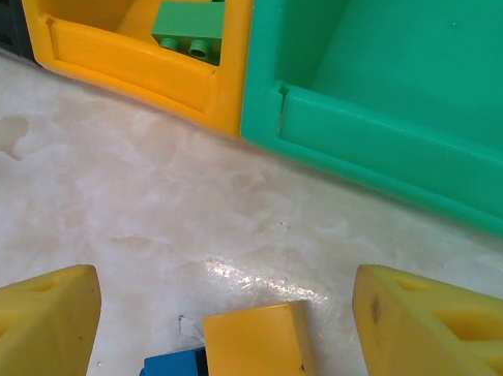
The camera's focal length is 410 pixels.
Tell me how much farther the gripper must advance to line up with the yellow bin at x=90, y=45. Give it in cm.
11.9 centimeters
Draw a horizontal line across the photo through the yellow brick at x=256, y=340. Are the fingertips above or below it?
Above
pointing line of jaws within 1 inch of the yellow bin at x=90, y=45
No
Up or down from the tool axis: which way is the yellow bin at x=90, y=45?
Up
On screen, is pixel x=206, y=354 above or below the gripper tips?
Below
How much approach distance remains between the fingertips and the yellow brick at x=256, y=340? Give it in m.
0.022 meters
